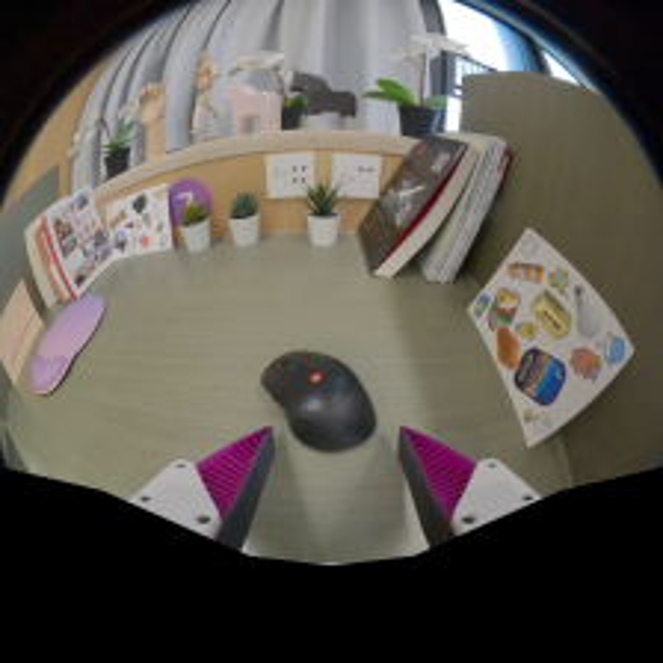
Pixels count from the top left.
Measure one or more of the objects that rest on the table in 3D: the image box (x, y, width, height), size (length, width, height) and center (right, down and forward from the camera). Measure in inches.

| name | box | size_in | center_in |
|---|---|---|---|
| black computer mouse | [260, 349, 116, 101] | [3.7, 2.3, 1.7] | [-0.5, 2.2, 8.0] |

